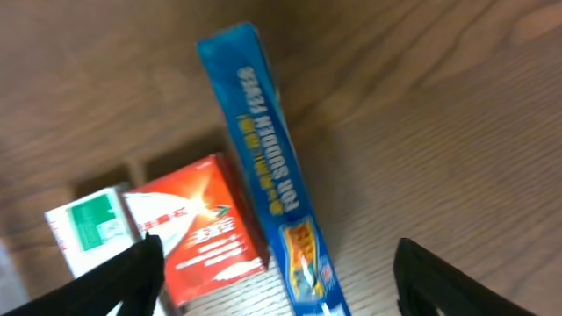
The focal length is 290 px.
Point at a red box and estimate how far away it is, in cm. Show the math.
Location: (188, 206)
Edge pixels: (173, 172), (225, 286)
Apparent size = sqrt((225 - 173)**2 + (286 - 172)**2) = 125 px
True size ~ 8.3 cm
Depth = focal length * true size / apparent size = 290 * 8.3 / 125 = 19.3 cm
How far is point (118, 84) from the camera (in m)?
0.214
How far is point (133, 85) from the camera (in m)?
0.214
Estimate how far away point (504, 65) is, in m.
0.205
